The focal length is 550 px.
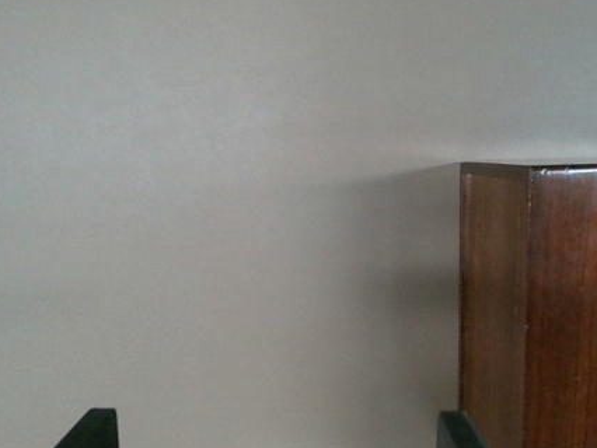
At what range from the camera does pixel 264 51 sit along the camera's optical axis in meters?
0.58

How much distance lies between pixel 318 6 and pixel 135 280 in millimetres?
360

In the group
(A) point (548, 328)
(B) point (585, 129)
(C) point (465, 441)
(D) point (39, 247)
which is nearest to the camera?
(C) point (465, 441)

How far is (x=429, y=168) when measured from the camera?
57.9cm

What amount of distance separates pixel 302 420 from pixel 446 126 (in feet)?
1.21

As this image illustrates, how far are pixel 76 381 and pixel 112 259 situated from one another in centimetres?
15.5

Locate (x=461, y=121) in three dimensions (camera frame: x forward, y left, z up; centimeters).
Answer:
(57.0, -17.2, 10.9)

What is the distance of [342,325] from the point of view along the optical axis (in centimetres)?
60.6

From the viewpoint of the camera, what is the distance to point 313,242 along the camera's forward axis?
1.961 feet

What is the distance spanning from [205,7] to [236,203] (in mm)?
209

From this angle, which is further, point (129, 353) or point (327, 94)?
point (129, 353)

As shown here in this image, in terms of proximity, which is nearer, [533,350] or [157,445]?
[533,350]

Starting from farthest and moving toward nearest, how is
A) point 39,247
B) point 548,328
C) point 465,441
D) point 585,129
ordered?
1. point 39,247
2. point 585,129
3. point 548,328
4. point 465,441

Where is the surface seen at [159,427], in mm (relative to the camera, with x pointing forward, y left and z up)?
(637, 164, -240)

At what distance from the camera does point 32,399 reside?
2.112 ft

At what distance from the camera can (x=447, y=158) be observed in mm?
576

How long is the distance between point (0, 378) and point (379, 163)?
508mm

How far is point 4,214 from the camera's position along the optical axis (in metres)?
0.62

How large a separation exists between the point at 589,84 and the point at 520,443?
37.5cm

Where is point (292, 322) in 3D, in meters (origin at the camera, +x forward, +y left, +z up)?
(0.610, 0.007, -0.111)

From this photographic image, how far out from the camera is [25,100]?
60.1 cm

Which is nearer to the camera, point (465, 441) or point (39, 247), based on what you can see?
point (465, 441)

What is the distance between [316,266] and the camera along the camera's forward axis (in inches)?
23.65
